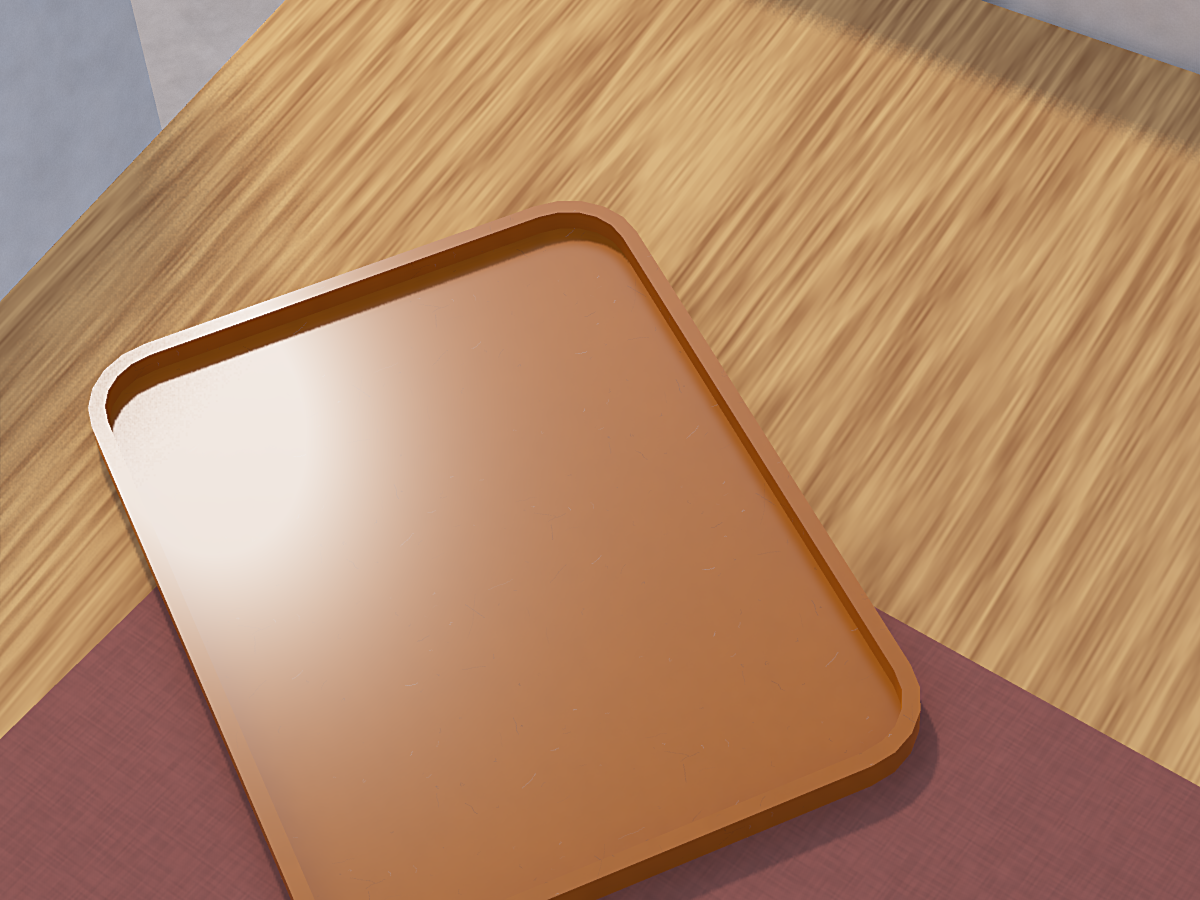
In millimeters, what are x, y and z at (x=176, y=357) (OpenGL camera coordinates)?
(-151, 33, -1005)

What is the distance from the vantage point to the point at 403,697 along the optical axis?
2.983 feet

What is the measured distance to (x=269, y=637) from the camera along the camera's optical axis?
927mm

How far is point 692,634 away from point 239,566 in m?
0.155

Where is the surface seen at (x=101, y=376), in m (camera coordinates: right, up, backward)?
(-0.176, 0.026, -0.993)

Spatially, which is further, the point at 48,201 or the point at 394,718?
the point at 48,201

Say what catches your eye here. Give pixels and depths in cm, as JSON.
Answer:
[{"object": "tray", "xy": [496, 573], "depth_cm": 93.9}]

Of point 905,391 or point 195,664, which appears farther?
point 905,391

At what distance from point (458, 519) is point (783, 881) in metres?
0.176

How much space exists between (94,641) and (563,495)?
16.4 cm

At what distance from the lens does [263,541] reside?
0.953 m

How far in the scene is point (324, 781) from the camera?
0.891m

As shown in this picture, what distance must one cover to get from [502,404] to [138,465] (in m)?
0.128

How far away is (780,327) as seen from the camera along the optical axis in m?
1.007

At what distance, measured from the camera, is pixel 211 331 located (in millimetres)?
1003

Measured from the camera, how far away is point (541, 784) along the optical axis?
88.6 centimetres

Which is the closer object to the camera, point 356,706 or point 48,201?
point 356,706

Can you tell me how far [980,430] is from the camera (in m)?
0.972
